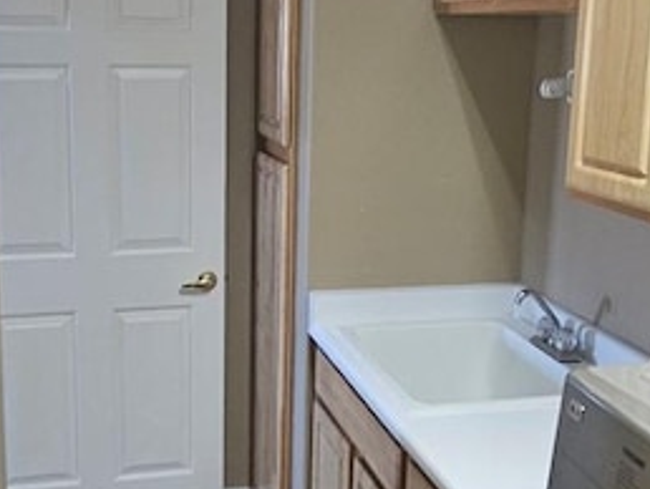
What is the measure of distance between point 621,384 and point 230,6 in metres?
2.24

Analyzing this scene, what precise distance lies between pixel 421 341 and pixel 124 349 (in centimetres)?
105

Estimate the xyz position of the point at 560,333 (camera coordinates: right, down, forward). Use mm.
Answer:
(604, 230, 2479)

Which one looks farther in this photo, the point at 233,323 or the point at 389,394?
the point at 233,323

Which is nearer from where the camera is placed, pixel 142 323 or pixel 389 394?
pixel 389 394

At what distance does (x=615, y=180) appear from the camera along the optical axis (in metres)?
1.72

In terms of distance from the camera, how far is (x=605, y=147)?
69.0 inches

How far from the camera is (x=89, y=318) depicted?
3.05 metres

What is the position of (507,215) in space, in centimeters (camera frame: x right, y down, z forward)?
(52, -8, 275)

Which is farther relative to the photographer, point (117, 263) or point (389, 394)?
point (117, 263)

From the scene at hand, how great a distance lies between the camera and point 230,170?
317 centimetres

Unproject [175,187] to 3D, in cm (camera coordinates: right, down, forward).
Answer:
(-50, -19, 305)

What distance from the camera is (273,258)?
2944 millimetres

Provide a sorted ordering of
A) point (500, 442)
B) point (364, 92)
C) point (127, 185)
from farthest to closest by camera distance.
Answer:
point (127, 185) > point (364, 92) > point (500, 442)

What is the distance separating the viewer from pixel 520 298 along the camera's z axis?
8.74 feet

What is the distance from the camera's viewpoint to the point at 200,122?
303 cm

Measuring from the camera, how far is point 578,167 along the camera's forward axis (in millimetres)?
1846

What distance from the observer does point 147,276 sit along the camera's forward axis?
3.08 metres

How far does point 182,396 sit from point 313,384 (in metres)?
0.71

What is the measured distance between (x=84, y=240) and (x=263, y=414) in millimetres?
846

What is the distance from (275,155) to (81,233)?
2.23 ft

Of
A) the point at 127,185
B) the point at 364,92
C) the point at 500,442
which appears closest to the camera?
the point at 500,442

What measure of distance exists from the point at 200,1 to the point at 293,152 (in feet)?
2.14
